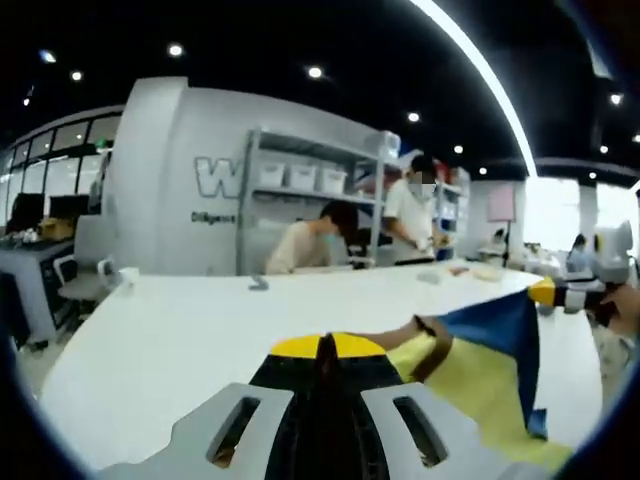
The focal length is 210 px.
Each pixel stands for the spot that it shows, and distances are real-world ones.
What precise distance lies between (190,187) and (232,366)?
231.7 cm

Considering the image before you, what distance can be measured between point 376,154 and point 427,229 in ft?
5.277

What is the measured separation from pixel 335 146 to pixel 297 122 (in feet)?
2.534

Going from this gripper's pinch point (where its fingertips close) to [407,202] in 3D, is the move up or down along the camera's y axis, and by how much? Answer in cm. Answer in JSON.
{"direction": "up", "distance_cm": 34.0}

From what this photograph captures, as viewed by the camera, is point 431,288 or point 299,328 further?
point 431,288

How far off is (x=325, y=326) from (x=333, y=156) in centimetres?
245.3

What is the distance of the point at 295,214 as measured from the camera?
2677mm

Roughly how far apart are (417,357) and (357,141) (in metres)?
3.326

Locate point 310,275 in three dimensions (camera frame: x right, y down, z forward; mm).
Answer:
(-63, 156, 951)

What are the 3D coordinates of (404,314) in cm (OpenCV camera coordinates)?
(24.4, 22.4, 58.8)

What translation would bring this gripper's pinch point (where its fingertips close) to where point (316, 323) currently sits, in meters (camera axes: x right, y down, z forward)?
(-0.017, 0.158, 0.386)

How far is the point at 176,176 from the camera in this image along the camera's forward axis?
1.881 meters

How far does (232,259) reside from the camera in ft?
7.643

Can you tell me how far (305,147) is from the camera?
2.284m

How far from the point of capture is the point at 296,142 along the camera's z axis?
6.980ft

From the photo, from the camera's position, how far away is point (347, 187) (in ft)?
9.970

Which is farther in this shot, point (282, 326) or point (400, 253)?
point (400, 253)

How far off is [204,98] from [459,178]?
5006mm

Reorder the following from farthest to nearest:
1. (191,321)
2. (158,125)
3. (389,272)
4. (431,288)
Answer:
(158,125)
(389,272)
(431,288)
(191,321)

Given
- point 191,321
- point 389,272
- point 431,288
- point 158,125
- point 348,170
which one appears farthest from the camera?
point 348,170

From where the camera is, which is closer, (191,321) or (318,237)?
(191,321)

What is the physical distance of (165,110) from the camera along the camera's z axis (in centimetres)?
147.9

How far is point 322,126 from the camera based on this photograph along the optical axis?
269.7 centimetres

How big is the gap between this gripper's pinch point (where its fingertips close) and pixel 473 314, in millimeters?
186

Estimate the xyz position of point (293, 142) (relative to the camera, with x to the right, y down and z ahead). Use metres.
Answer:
(-0.333, -1.060, 2.109)

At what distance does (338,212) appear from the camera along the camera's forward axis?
1.251 meters

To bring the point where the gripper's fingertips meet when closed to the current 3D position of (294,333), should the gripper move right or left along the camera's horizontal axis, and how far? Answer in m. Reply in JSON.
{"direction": "left", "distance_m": 0.066}
